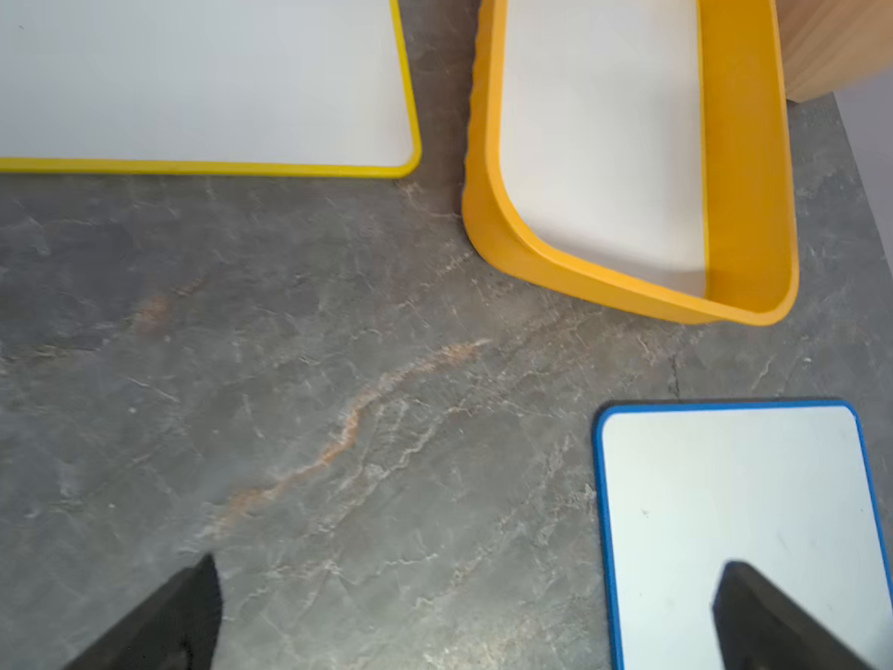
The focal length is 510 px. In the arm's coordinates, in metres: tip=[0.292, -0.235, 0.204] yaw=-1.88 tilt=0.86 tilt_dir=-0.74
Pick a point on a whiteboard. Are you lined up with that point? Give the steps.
Whiteboard: pixel (724, 481)
Going straight down, the gripper lands at: (294, 518)
Gap right in the image ≈ 0.308 m
Gap up in the image ≈ 0.012 m
Image right, in the arm's axes = (cos(yaw), sin(yaw)) = (cos(-1.88), sin(-1.88)) = (-0.304, -0.953)
Image up, in the arm's axes = (-sin(yaw), cos(yaw)) = (0.953, -0.304)
Move = gap right * image right + gap up * image up = 0.308 * (-0.304, -0.953) + 0.012 * (0.953, -0.304) = (-0.082, -0.297) m
Goal = tip + move = (0.292, -0.235) + (-0.082, -0.297) = (0.210, -0.532) m
Distance to move = sqrt((-0.082)^2 + (-0.297)^2) = 0.308 m
Lined up (within 0.02 m)? 0.308 >= 0.02, so no
